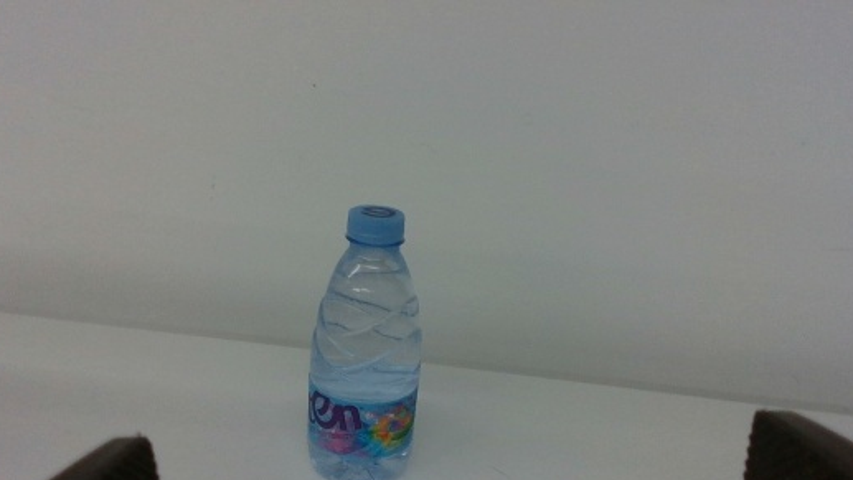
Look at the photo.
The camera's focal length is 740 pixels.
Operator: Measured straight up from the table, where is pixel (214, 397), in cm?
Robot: Relative to the table, the height of pixel (214, 397) is 0.0 centimetres.
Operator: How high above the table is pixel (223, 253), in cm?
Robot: Measured up from the table, pixel (223, 253) is at 5.5 centimetres.
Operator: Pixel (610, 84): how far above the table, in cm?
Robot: Pixel (610, 84) is 23.1 centimetres above the table.
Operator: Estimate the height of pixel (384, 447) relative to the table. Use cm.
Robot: Measured up from the table, pixel (384, 447) is at 3.7 centimetres.
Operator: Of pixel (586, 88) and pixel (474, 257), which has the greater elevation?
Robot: The one that's higher is pixel (586, 88).
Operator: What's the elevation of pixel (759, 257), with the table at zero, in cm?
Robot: Pixel (759, 257) is 10.9 centimetres above the table.
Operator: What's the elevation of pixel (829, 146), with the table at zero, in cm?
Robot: Measured up from the table, pixel (829, 146) is at 20.4 centimetres.
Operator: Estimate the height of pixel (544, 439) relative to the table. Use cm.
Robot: Pixel (544, 439) is 0.0 centimetres above the table.
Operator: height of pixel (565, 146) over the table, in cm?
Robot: Measured up from the table, pixel (565, 146) is at 18.1 centimetres.
